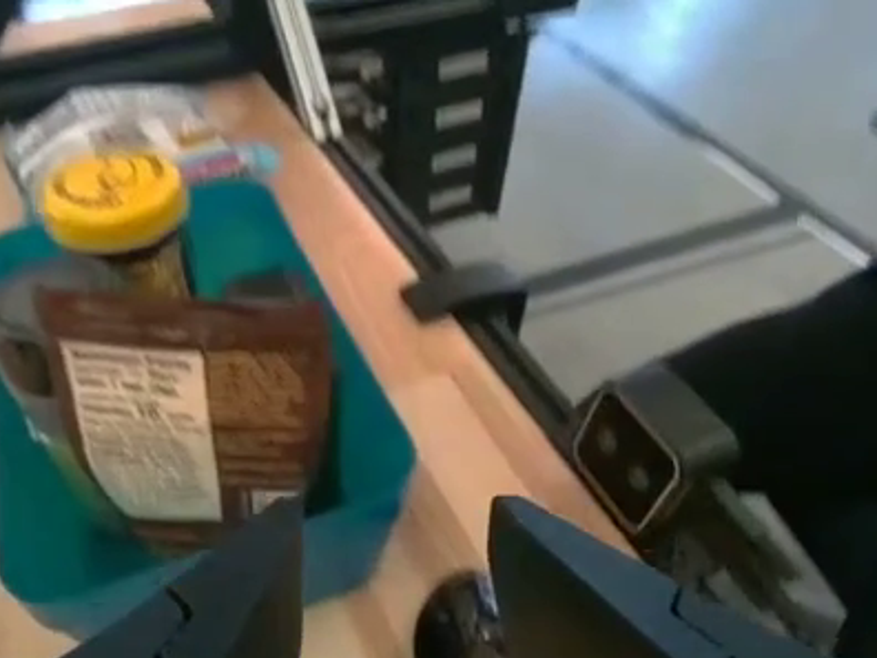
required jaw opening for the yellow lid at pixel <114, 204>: 1.9in.
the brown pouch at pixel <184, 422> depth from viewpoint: 8.1in.
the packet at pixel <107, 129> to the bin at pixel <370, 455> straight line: 10.7in.
